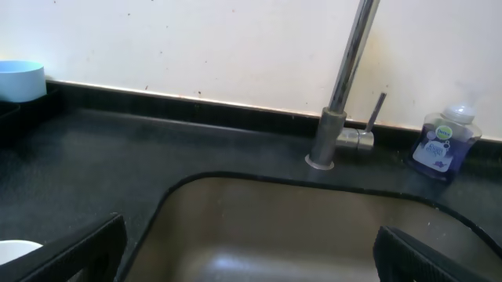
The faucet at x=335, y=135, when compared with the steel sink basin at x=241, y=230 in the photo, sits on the right.
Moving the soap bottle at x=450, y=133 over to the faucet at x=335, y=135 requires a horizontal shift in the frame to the left.
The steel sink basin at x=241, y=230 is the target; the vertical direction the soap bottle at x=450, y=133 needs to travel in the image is down.
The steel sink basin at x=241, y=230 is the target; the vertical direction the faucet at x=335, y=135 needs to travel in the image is down.
